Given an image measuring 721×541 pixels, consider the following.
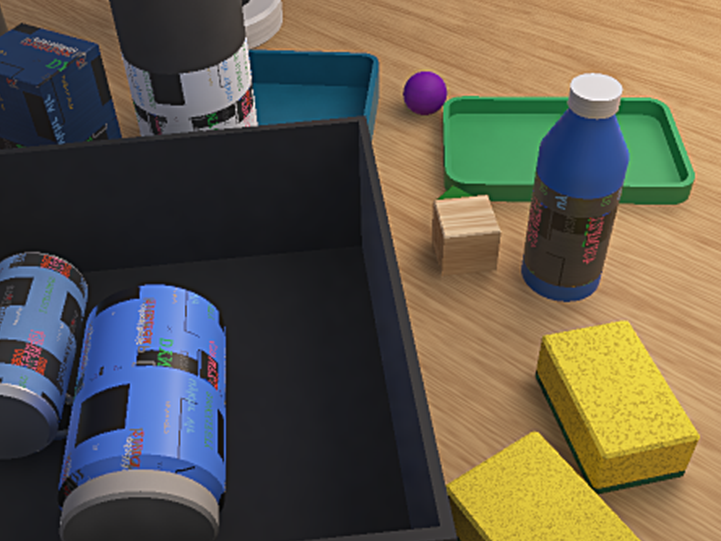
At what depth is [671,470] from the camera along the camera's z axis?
19.66 inches

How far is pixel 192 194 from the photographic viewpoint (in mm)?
586

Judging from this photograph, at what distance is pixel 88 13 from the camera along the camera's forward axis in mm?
918

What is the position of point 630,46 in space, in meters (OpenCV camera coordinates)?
(0.270, -0.225, 0.839)

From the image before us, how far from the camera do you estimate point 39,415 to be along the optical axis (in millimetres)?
480

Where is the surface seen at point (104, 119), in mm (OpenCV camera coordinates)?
(-210, -123, 670)

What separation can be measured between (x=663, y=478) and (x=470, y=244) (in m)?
0.194

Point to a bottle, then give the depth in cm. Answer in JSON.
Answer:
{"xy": [577, 194], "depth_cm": 53.3}

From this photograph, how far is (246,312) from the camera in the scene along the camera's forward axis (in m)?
0.598

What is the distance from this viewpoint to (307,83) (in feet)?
2.618

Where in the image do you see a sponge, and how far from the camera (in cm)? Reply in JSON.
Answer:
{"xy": [614, 408], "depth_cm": 49.3}

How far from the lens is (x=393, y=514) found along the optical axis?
19.33 inches

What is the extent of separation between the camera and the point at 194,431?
1.454 feet

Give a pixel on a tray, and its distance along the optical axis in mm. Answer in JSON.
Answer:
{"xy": [517, 125], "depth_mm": 745}
